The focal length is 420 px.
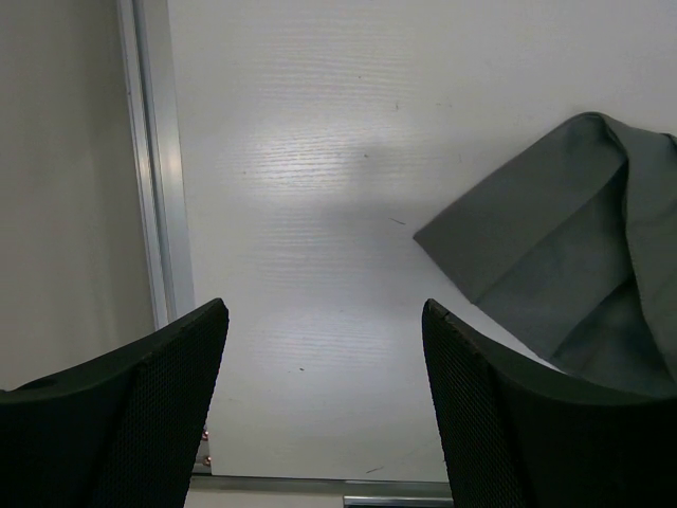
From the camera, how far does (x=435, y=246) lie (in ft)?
1.104

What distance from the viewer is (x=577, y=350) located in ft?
1.113

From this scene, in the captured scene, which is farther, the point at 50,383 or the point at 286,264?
the point at 286,264

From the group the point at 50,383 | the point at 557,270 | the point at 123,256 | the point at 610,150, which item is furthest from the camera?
the point at 123,256

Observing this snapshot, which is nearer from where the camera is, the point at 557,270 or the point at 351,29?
the point at 351,29

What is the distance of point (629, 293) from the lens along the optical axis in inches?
12.78

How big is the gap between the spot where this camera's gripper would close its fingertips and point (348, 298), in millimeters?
204

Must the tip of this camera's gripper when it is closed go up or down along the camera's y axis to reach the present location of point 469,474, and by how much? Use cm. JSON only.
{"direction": "down", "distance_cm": 3.3}

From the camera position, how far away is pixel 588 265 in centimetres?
32.7

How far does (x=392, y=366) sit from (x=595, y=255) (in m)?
0.186

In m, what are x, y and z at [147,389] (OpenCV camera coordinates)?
(-0.041, 0.028, 0.089)

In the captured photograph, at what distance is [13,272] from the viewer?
1.210ft

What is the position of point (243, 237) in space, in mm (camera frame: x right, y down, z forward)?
(-79, -17, 347)

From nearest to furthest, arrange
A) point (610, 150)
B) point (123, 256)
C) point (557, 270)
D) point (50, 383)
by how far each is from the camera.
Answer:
point (50, 383) < point (610, 150) < point (557, 270) < point (123, 256)

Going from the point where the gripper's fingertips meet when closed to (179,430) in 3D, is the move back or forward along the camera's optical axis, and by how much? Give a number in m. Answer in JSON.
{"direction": "back", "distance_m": 0.043}

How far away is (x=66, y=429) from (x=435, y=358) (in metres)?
0.096

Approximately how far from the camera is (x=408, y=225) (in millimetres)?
336

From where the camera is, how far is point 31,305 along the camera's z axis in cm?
37.6

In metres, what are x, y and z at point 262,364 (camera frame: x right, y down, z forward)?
(-0.067, 0.095, 0.370)

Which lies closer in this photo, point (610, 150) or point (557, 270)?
point (610, 150)

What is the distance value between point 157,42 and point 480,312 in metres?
0.340

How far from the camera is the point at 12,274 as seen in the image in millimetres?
369

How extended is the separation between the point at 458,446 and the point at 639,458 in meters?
0.063

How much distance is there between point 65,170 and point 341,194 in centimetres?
23.5

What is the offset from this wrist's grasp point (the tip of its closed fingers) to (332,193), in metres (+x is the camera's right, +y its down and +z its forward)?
(0.001, -0.069, 0.185)

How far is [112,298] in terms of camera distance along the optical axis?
0.373m

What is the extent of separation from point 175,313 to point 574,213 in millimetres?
345
